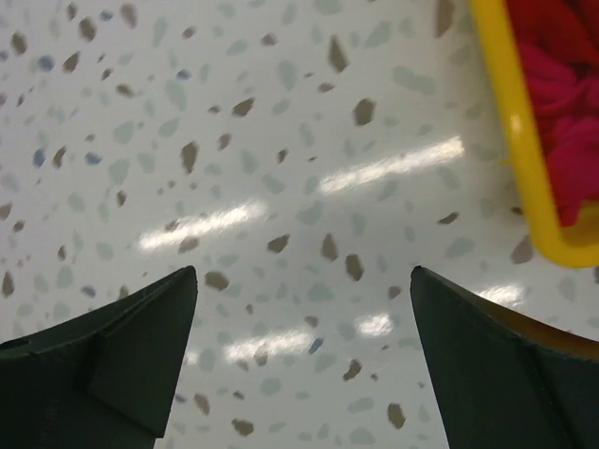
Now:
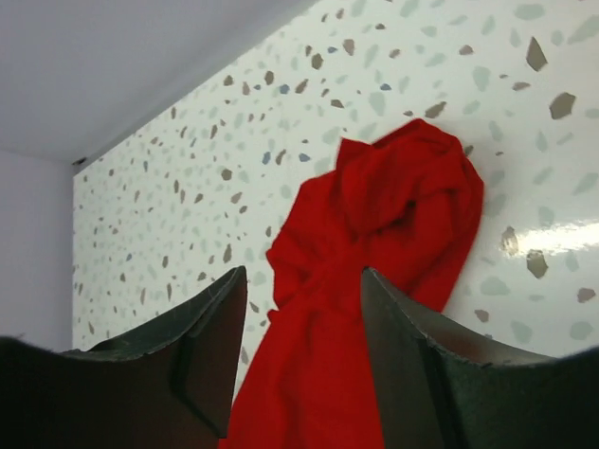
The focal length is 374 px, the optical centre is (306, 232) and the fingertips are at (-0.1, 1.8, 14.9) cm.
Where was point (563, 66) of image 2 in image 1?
[363, 70]
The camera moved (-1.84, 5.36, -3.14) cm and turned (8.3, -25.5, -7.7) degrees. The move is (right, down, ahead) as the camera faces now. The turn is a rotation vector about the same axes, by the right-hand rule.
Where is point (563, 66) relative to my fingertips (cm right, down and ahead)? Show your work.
In image 1: (363, 70)
Lens distortion: small
Without the rotation = (363, 70) rotated by (-8.3, 25.5, 7.7) degrees = (573, 129)
Disparity in y = 129 - 66 = 63 px
Pixels from centre = 129 - 232 = -103 px
Depth = (focal length * move down - pixels from centre * move ahead) / disparity = (374 * 5.36 - (-103) * (-3.14)) / 63 = (2004.64 - 323.42) / 63 = 1681.22 / 63 = 26.7 cm
Right of the camera ~ 18.7 cm
Down from the camera ~ -12.0 cm
From the fingertips = (right, down, depth) - fingertips = (18.7, -12.0, 26.7) - (-0.1, 1.8, 14.9) = (18.8, -13.8, 11.8) cm
If I closed now, would that point be between the fingertips? no
